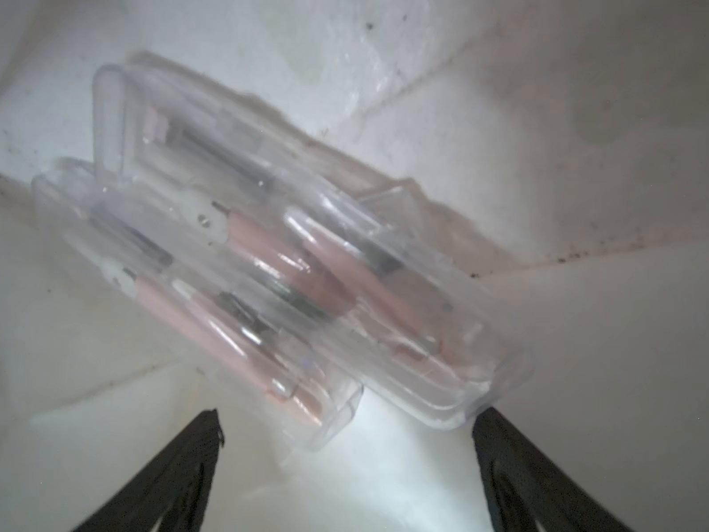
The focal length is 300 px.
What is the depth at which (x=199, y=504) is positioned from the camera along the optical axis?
0.084m

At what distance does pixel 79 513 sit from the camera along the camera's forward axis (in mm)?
197

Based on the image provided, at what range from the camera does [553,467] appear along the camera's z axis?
7.5cm

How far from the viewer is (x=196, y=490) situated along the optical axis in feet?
0.275

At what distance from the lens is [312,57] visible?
0.085m

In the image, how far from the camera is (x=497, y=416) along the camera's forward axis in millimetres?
93

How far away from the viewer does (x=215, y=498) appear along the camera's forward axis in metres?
0.201

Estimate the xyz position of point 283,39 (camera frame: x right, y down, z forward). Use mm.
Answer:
(-21, -61, 84)

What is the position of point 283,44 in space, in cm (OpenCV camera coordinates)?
(-2.1, -6.0, 8.4)

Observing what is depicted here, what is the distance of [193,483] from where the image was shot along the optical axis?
0.271 feet

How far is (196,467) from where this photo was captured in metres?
0.082
